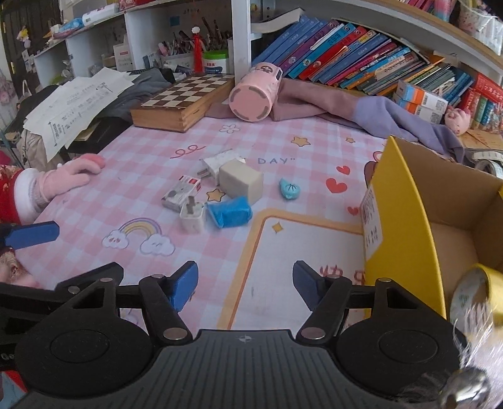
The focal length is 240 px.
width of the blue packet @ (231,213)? about 3.2cm
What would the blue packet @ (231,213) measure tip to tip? about 4.6cm
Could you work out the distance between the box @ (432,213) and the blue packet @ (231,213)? about 29.8cm
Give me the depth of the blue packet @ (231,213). about 27.4cm
